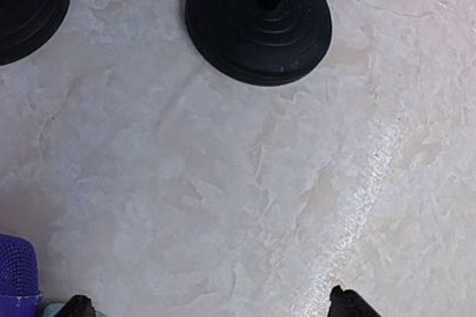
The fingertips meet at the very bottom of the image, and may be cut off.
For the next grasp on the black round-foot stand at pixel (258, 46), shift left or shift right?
right
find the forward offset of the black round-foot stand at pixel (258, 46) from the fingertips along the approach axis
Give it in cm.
20.6
